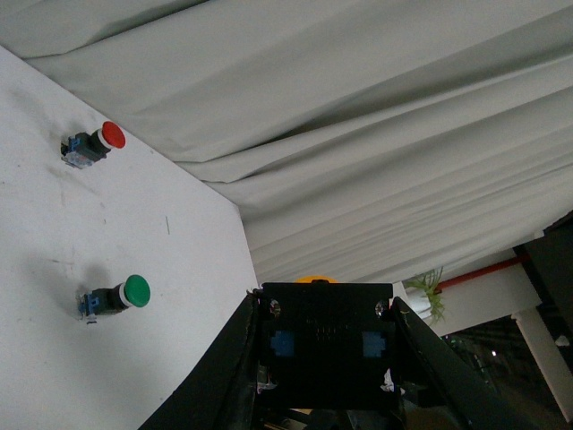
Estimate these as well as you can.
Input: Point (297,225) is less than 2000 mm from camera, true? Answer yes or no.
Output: yes
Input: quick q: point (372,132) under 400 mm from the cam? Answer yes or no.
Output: no
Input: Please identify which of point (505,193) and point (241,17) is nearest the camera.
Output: Should be point (241,17).
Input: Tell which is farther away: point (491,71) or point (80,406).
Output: It's point (491,71).
